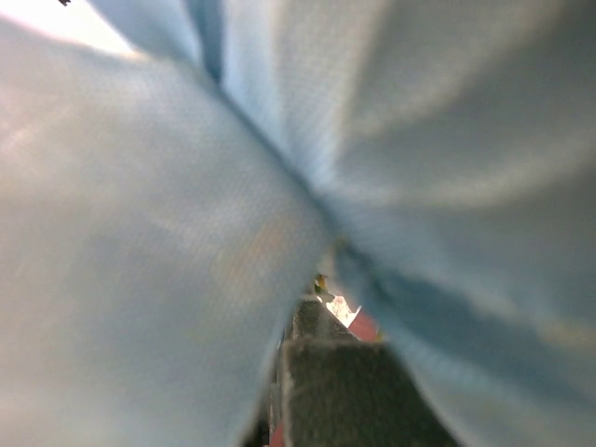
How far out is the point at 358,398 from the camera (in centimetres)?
3.0

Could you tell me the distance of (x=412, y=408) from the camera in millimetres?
29

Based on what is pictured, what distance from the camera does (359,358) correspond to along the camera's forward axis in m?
0.03

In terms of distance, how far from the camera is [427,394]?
0.03m

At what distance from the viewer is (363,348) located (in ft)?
0.11

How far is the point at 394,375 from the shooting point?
0.101 ft

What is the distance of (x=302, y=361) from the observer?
0.04 m

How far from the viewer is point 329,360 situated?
0.03 m
